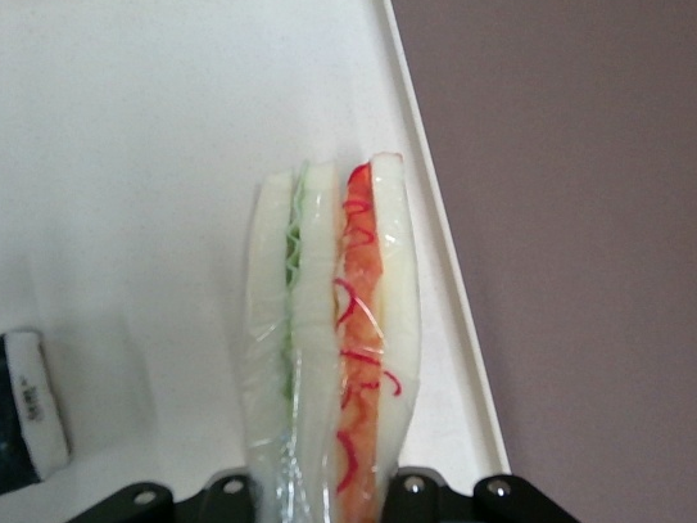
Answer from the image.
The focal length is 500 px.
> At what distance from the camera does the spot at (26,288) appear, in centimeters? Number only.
20.1
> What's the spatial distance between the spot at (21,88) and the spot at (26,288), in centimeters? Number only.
8.5
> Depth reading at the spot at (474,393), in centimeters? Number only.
21.1
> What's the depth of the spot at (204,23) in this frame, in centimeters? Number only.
22.2
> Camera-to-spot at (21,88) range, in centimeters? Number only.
21.1
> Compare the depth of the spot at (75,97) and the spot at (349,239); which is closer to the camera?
spot at (349,239)
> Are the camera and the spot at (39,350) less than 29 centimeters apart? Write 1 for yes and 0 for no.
1
